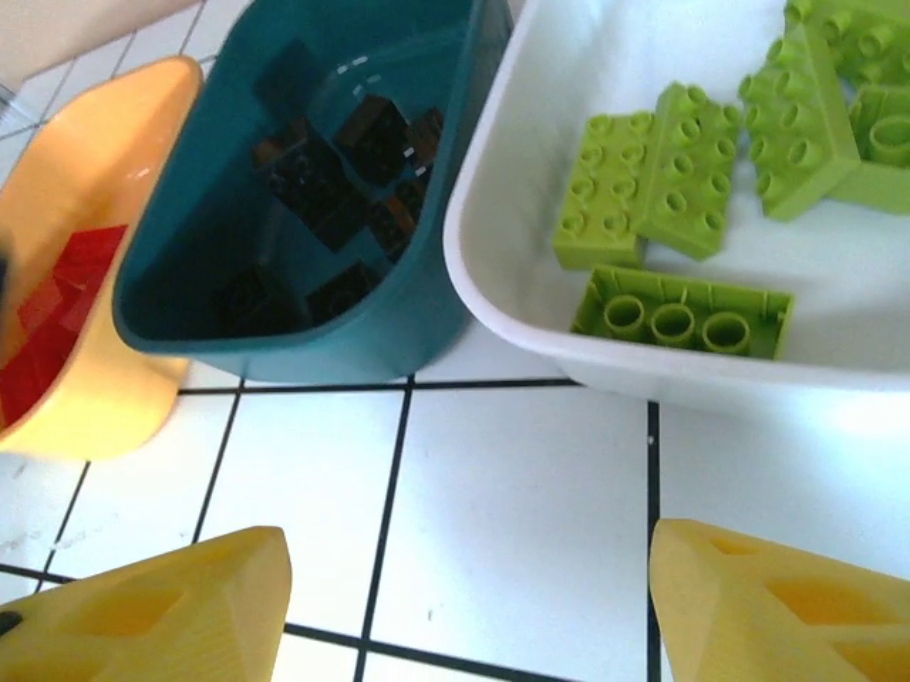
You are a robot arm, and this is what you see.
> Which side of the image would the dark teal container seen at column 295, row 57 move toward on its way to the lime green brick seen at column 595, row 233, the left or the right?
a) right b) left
a) right
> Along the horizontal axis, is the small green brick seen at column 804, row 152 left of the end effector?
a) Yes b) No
b) No
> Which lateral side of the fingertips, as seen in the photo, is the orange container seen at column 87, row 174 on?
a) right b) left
b) left
